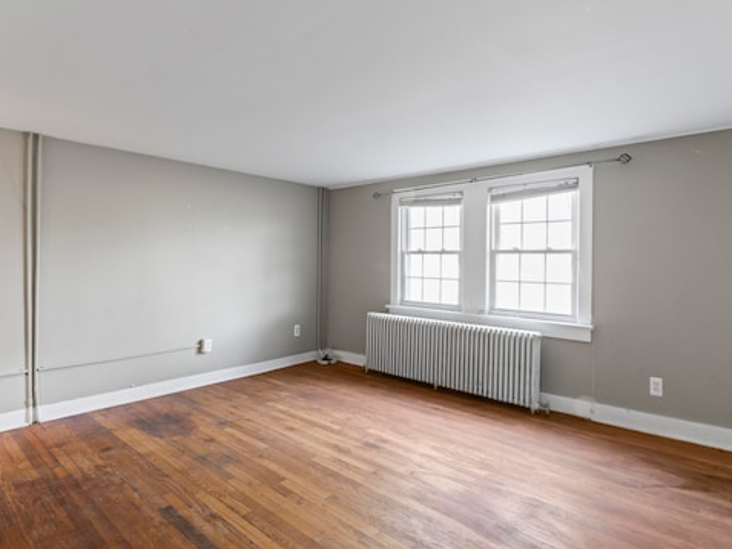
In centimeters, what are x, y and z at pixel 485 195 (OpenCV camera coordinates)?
(121, -80, 425)

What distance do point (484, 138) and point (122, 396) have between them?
3900 millimetres

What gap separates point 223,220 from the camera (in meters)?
4.64

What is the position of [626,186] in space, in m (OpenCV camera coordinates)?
(2.13, -0.72, 3.43)

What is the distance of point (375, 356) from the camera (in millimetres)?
4926

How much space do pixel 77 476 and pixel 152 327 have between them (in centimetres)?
170

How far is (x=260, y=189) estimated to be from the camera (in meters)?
4.97

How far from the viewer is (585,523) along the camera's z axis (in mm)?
2149

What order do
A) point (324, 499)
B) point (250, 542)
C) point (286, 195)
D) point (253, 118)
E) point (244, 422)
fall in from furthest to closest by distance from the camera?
point (286, 195) > point (244, 422) > point (253, 118) > point (324, 499) > point (250, 542)

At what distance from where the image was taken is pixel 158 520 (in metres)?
2.18

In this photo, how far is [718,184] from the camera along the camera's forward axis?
3040 millimetres

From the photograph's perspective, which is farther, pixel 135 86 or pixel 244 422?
pixel 244 422

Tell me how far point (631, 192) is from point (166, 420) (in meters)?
4.23

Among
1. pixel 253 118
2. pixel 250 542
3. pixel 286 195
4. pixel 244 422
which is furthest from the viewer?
pixel 286 195

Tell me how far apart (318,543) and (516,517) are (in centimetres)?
102

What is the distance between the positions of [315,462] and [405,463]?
59 cm

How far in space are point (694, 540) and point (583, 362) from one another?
1732 millimetres

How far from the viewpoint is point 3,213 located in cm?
331

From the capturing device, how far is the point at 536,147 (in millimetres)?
3585

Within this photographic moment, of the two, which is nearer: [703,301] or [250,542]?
[250,542]

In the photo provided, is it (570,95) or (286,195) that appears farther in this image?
(286,195)

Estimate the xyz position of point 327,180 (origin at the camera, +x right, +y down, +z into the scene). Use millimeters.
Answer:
(-463, -1147, 5140)

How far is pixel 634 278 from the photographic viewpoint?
3.41 meters
